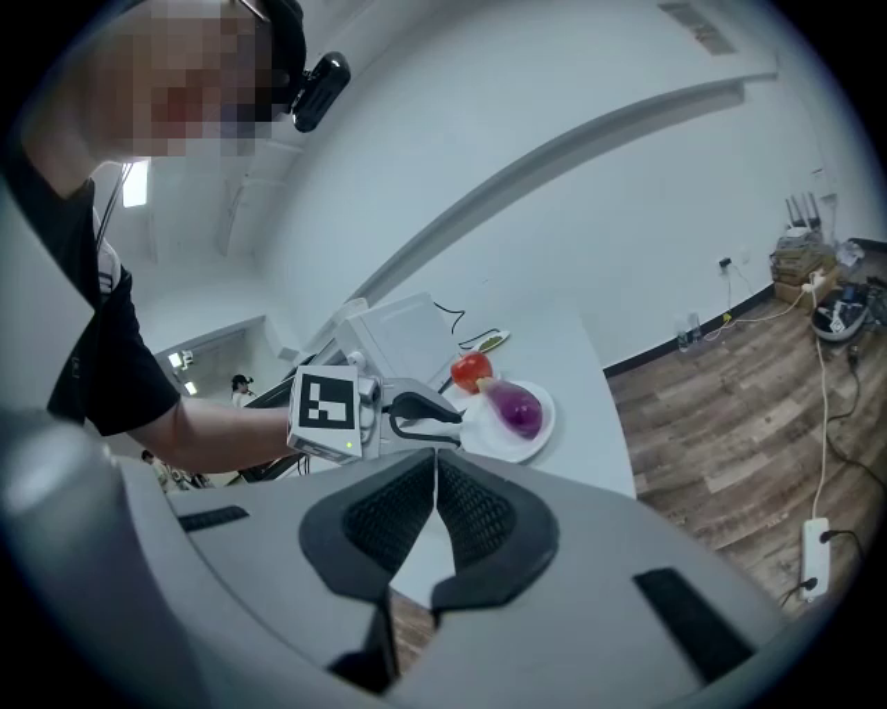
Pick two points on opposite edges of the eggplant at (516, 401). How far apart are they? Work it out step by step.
Actual size ≈ 4.2 cm
Edges: (499, 415), (529, 392)
Size in pixels = √((529 − 499)² + (415 − 392)²) = 38 px
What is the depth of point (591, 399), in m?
0.207
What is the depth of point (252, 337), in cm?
323.1
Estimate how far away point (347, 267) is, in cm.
166.2
